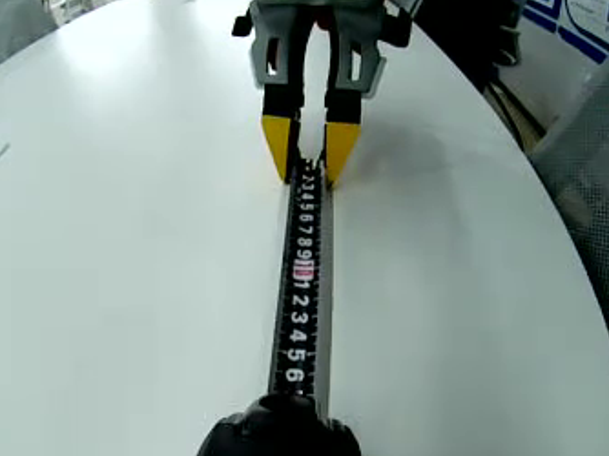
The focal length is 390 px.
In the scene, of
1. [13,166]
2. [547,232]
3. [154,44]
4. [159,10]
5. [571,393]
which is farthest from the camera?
[159,10]

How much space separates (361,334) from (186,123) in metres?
0.273

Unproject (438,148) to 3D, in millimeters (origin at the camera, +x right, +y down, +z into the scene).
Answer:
(119, -76, 333)

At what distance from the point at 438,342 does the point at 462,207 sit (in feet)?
0.401

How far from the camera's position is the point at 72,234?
0.816 ft

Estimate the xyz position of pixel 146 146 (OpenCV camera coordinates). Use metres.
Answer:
(-0.141, -0.080, 0.332)

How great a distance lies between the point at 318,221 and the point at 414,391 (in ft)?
0.392

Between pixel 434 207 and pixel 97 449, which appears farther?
pixel 434 207

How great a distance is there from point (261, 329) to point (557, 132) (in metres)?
0.327

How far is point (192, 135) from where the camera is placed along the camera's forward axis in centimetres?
34.0

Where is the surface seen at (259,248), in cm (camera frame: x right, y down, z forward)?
(-2.7, 1.3, 23.4)

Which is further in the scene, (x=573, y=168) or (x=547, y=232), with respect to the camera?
(x=573, y=168)

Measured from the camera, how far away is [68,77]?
1.801ft

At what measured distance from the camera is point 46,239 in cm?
24.6

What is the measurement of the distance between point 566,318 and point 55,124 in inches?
21.30

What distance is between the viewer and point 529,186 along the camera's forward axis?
0.304m

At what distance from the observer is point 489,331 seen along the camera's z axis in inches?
7.64

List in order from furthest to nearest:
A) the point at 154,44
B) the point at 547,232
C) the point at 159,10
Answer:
the point at 159,10 → the point at 154,44 → the point at 547,232

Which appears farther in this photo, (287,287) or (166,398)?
(287,287)

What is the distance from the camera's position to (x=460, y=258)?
0.766 ft

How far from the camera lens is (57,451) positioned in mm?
137

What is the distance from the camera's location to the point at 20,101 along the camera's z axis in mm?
508

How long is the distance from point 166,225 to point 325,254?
4.27 inches
